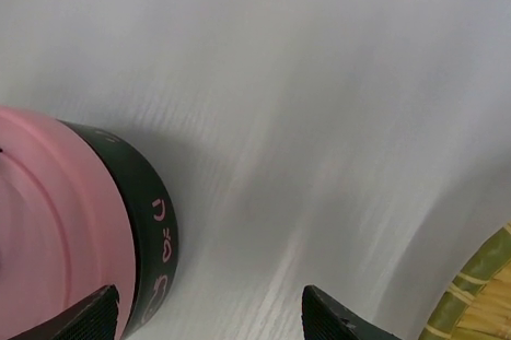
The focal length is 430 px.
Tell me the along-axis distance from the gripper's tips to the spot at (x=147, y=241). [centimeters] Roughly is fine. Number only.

3

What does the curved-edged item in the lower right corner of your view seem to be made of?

It seems to be made of woven plant fibre, such as straw or bamboo strips.

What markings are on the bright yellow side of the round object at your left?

The side of that object is not bright yellow but very dark, and it has light pinkish curved markings on it.

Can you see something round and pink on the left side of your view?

Yes, a round pink top is partly visible at the left edge.

